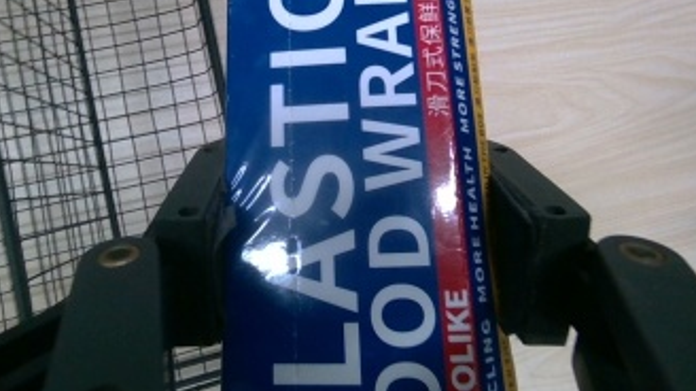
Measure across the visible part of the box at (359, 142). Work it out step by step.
Real span ~ 4.6 cm
Edge pixels: (225, 142), (472, 142)
Span in the image = 472 - 225 = 247 px
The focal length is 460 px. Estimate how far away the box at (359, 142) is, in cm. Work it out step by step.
Depth = focal length * real span / span in the image = 460 * 4.6 / 247 = 8.6 cm
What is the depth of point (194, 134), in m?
0.284
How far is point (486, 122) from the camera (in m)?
0.316
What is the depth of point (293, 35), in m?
0.091
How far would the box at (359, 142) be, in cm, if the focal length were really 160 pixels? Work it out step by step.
Depth = focal length * real span / span in the image = 160 * 4.6 / 247 = 3.0 cm
